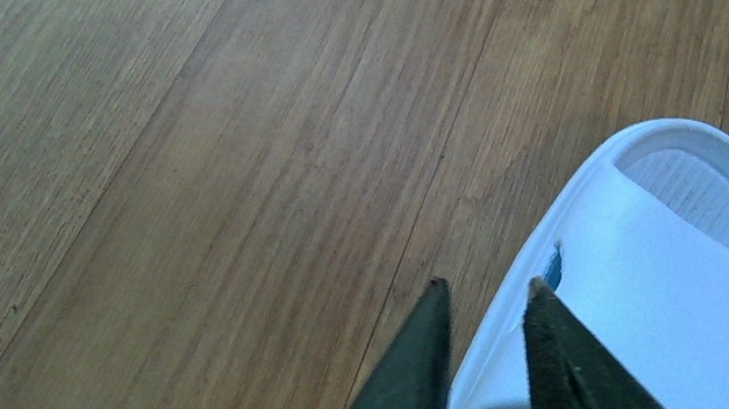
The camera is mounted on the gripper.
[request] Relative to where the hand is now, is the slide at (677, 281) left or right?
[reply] right
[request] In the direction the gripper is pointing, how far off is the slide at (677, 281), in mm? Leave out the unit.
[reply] 39
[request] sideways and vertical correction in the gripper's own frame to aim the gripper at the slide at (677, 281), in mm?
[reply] right: 60, then down: 32
